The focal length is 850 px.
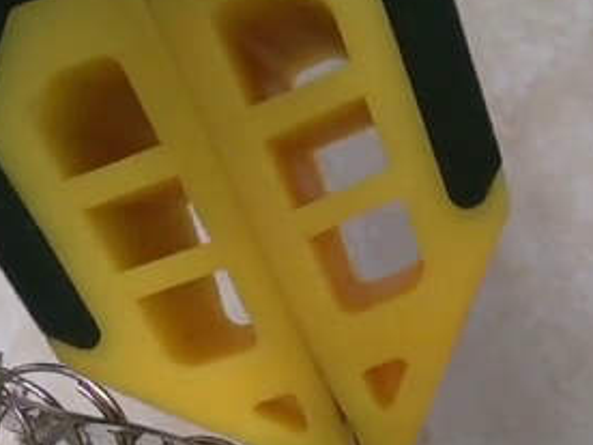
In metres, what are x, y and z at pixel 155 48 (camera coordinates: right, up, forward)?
(-0.013, 0.016, 0.077)

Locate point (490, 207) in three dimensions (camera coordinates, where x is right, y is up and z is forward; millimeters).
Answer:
(19, 1, 83)

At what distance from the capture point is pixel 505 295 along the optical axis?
37.6 cm

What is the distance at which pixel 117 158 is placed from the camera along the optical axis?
0.295 feet

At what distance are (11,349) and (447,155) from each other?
0.257m

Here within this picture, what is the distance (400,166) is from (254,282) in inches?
0.75

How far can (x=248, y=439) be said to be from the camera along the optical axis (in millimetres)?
93

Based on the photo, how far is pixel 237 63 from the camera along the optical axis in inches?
3.15

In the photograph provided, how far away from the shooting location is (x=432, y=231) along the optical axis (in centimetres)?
8.4

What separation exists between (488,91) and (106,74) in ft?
1.261

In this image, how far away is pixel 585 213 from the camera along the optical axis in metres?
0.415

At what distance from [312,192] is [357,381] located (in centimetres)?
2.1

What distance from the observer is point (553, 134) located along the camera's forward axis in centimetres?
43.9

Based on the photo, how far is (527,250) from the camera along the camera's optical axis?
39.3cm

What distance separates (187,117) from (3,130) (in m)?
0.017

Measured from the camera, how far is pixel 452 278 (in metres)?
0.085

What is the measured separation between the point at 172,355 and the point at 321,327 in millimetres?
16

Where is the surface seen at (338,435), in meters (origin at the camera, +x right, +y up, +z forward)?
(0.005, -0.024, 0.093)
